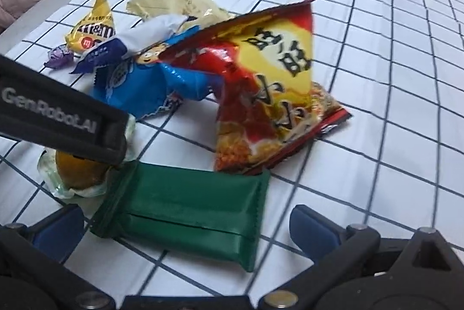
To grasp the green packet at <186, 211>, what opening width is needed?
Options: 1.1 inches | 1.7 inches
1.7 inches

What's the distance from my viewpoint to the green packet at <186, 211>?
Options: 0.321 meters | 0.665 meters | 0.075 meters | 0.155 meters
0.155 meters

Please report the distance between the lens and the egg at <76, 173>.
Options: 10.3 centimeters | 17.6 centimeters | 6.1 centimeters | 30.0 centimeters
17.6 centimeters

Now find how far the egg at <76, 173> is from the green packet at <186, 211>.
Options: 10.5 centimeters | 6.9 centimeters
6.9 centimeters

